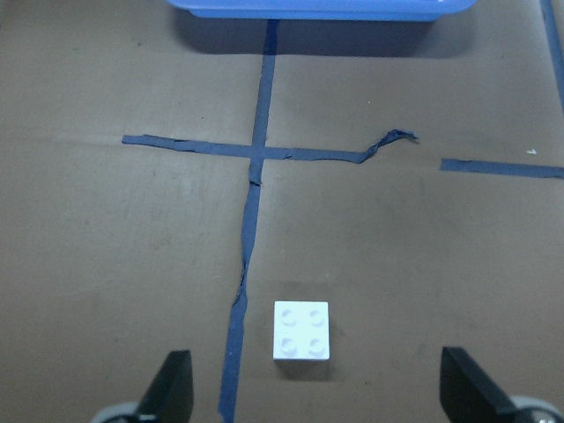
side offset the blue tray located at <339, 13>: 0.032 metres to the right.
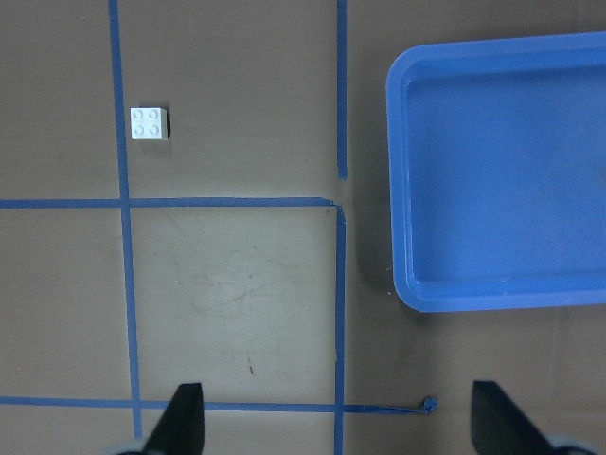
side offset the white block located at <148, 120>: 0.182 metres to the left.
